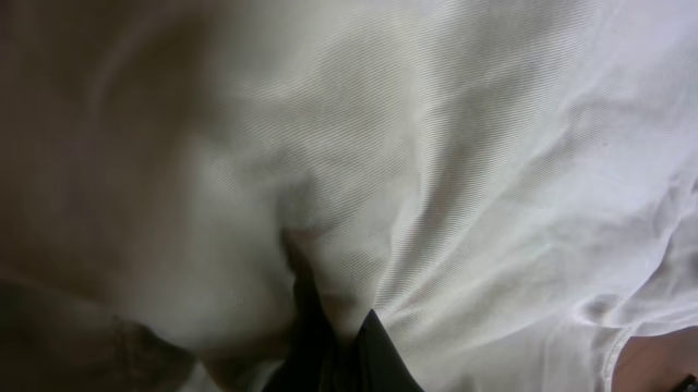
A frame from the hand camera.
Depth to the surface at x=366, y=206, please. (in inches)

3.9 inches.

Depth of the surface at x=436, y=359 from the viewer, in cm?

15.5 centimeters.

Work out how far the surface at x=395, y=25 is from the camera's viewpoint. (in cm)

8.4 centimeters.

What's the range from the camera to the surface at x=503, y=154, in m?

0.113 meters.

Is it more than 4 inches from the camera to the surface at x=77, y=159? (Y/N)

N.

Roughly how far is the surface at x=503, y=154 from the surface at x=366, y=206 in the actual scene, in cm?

5.0 centimeters.

